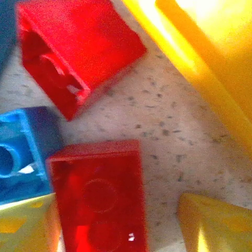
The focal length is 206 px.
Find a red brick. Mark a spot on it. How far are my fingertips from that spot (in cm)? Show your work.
Where the fingertips would meet: pixel (120, 204), depth ≈ 9.3 cm
Red brick: pixel (98, 195), depth ≈ 7.2 cm
Ahead = object depth − fingertip depth = 7.2 − 9.3 = -2.1 cm
Right of the fingertips ≈ -0.8 cm
Down from the fingertips ≈ -1.1 cm
Distance = √(ahead² + right² + down²) = √((-2.1)² + (-0.8)² + (-1.1)²) = 2.5 cm
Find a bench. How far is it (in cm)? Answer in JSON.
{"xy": [180, 136], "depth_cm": 8.7}
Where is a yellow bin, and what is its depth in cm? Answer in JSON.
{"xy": [243, 78], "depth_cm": 7.5}
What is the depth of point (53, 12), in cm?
6.0
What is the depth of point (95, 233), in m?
0.074
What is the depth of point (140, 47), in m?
0.071
